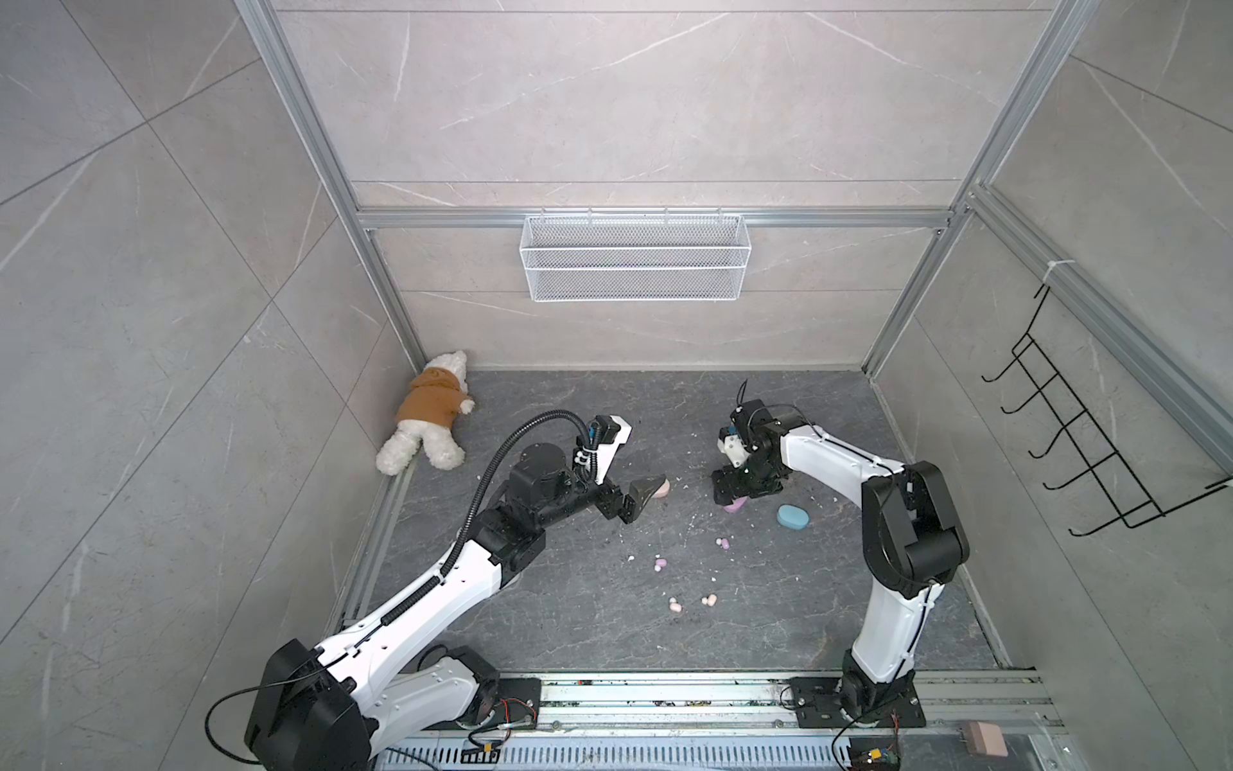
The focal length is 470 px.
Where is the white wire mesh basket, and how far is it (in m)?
(718, 245), 0.941 m
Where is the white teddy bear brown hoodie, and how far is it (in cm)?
(433, 399), 107.0 cm
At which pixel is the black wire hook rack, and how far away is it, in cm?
(1027, 351), 78.5 cm
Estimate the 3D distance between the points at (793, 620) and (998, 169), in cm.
90.3
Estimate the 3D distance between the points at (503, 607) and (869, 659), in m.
0.595
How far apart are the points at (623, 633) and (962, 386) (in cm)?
83.8
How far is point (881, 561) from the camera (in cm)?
53.4
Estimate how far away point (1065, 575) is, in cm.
72.3
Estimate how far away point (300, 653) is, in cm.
41.5
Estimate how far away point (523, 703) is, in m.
0.741
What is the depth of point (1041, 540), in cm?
77.1
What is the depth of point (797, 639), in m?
0.819
